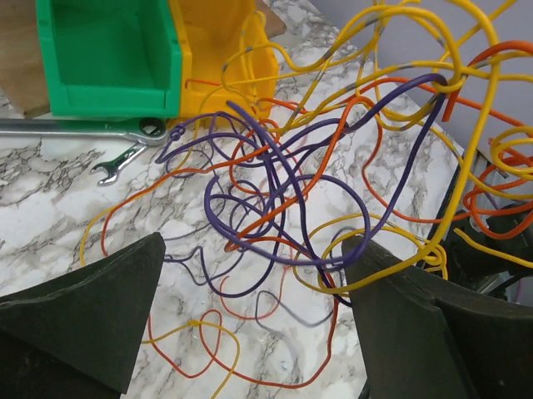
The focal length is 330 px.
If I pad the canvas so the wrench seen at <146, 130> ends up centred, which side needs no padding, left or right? right
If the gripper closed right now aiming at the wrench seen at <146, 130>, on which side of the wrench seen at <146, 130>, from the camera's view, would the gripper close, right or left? right
